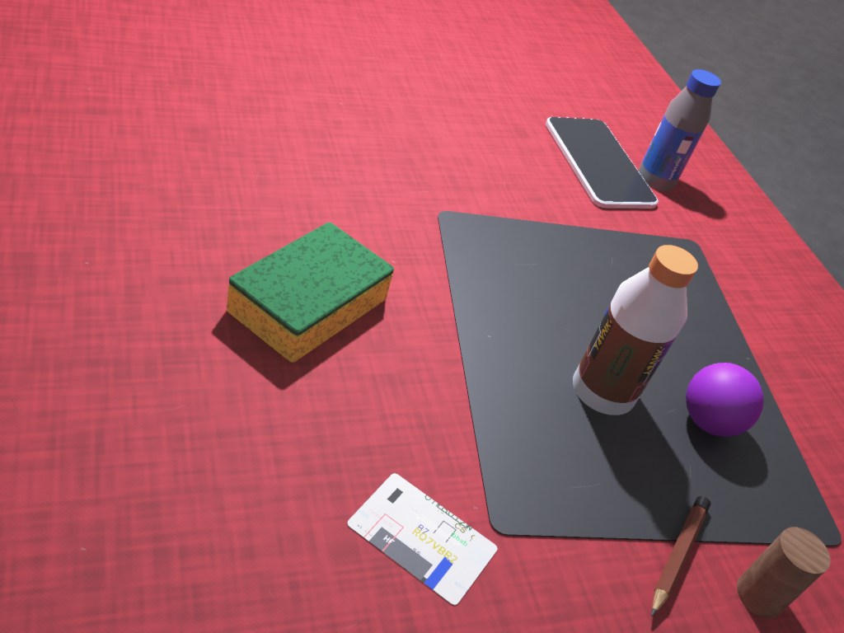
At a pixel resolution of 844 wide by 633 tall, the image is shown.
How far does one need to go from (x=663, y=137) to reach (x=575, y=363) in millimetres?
316

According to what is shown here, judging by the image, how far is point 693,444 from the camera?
66.6 cm

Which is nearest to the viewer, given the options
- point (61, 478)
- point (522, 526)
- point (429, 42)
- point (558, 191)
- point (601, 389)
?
point (61, 478)

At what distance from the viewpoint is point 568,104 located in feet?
3.328

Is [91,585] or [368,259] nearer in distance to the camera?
[91,585]

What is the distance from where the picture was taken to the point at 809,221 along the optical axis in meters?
2.337

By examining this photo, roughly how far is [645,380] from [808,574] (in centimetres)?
17.5

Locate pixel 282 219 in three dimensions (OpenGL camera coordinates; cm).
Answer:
(-12.2, 8.4, -75.1)

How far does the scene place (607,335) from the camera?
0.631 meters

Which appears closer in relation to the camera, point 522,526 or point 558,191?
point 522,526

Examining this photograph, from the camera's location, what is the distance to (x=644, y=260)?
82.4 centimetres

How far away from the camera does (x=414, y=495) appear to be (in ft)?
1.895

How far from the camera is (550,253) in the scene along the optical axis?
2.621 feet

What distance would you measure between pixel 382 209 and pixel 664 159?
314 mm

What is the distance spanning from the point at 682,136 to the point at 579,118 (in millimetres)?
140

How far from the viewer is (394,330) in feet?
2.249

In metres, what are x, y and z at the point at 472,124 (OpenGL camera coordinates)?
(0.055, 0.208, -0.935)
